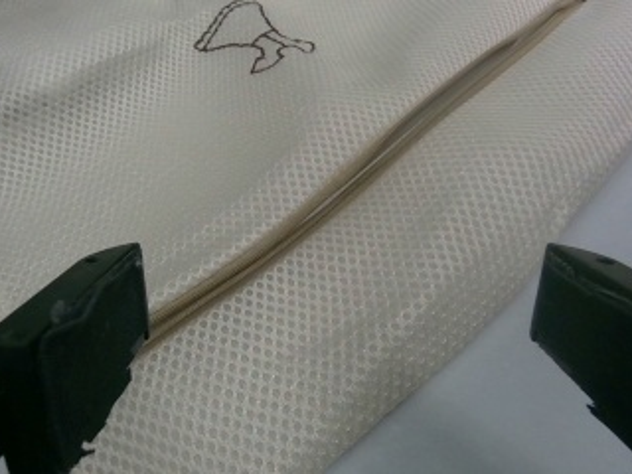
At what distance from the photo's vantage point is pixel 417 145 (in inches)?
7.18

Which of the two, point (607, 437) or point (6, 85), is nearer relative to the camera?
point (607, 437)

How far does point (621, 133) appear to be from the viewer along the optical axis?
0.613 feet

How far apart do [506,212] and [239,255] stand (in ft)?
0.335

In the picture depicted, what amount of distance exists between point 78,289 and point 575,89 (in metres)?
0.219

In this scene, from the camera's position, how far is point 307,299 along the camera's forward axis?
0.499ft

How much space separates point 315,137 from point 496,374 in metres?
0.118

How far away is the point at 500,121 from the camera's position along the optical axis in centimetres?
18.8

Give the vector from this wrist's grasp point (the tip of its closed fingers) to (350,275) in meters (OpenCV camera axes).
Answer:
(0.007, 0.007, 0.043)

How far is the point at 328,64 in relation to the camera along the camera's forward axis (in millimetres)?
224

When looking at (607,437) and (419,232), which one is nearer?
(607,437)

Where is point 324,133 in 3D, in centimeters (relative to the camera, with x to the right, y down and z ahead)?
(0.4, -4.6, 19.1)

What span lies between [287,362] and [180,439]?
1.57 inches

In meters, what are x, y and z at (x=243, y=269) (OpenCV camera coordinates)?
(-0.027, 0.012, 0.158)

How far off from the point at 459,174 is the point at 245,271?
0.302 ft

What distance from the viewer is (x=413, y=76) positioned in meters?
0.210

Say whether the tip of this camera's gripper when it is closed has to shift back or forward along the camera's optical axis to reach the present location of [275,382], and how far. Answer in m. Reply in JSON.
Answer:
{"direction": "forward", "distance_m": 0.025}

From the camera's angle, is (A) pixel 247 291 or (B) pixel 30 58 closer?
(A) pixel 247 291

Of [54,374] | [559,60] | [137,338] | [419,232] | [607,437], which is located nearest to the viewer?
[54,374]

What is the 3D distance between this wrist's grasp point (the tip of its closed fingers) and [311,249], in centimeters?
5.0

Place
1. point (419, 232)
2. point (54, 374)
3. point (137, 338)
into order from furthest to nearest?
point (419, 232) > point (137, 338) > point (54, 374)

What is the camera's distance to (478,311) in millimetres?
149

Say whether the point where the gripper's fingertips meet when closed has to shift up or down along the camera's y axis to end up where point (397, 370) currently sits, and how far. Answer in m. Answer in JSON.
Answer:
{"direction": "down", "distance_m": 0.036}

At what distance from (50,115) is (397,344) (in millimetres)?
200

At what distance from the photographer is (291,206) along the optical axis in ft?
0.565

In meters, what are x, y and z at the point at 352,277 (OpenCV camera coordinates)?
(0.013, 0.015, 0.155)

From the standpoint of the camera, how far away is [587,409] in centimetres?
13.3
